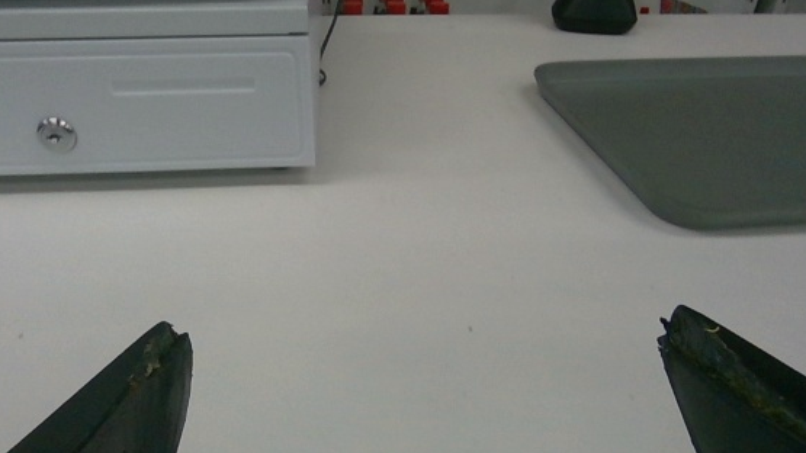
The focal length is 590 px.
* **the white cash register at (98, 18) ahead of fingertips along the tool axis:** 0.24 m
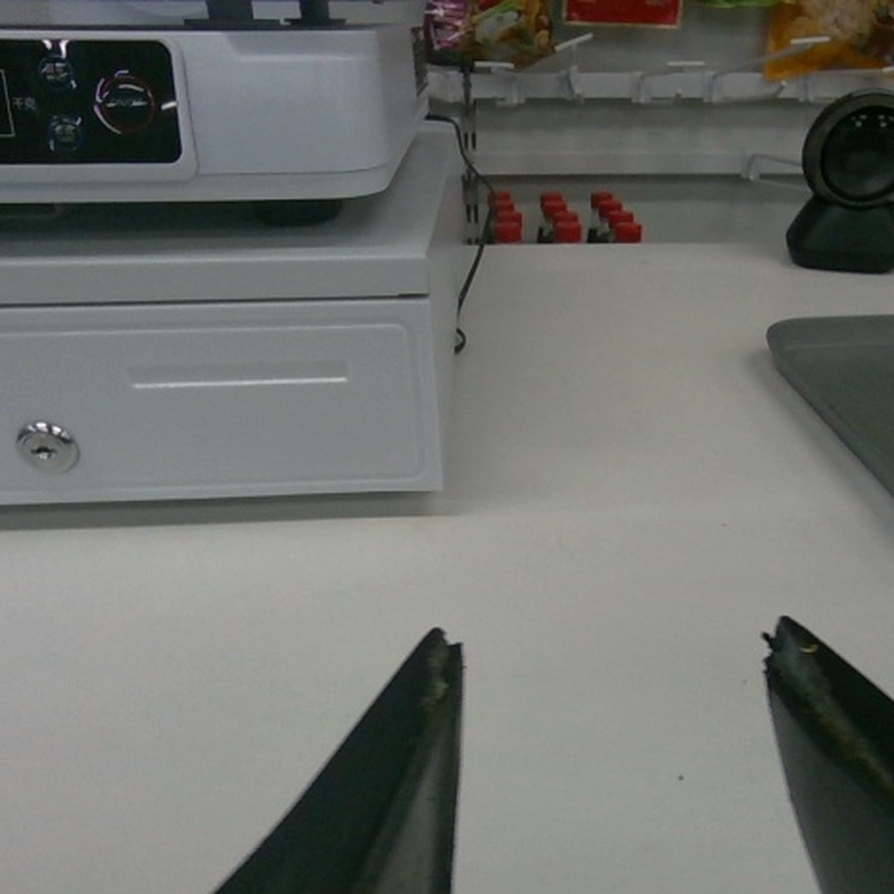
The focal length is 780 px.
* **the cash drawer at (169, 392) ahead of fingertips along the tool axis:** 0.19 m
